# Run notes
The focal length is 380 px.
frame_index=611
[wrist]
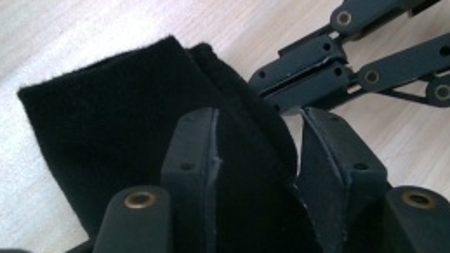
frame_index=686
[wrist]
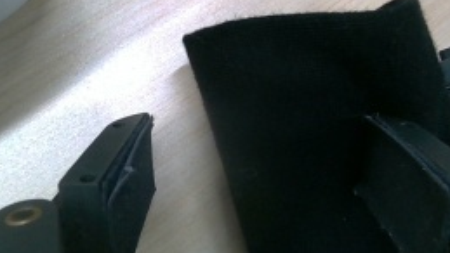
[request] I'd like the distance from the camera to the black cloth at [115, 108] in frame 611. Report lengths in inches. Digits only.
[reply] 5.2
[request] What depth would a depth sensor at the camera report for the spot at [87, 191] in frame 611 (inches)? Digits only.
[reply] 5.0
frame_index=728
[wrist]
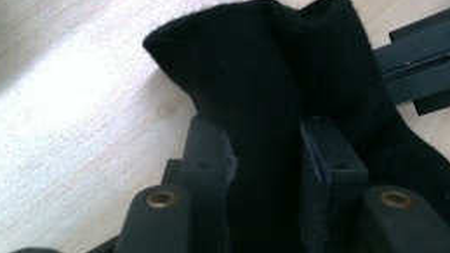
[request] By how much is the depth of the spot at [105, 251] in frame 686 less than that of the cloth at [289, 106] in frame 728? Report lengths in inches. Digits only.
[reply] 0.9
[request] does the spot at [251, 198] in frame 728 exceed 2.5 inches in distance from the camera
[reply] yes
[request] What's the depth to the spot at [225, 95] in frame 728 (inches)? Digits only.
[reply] 3.5
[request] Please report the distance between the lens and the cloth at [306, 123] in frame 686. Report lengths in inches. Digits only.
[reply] 4.3
